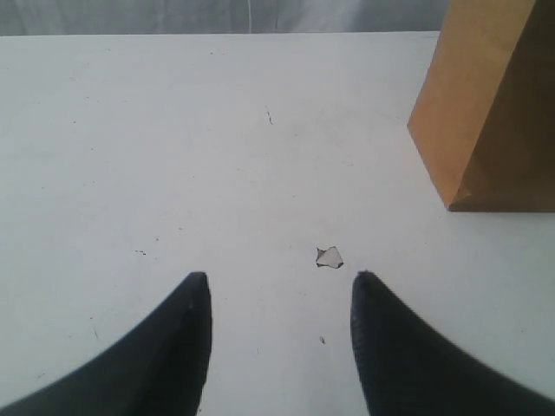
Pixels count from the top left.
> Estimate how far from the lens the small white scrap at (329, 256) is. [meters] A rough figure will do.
About 0.34 m from the camera.
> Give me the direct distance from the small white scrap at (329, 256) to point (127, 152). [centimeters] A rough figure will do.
It comes to 24 cm.
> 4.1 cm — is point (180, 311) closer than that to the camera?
No.
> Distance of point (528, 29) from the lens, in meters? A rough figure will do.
Approximately 0.31 m.
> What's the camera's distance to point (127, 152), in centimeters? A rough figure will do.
45 cm.
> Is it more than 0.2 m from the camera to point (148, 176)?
Yes.
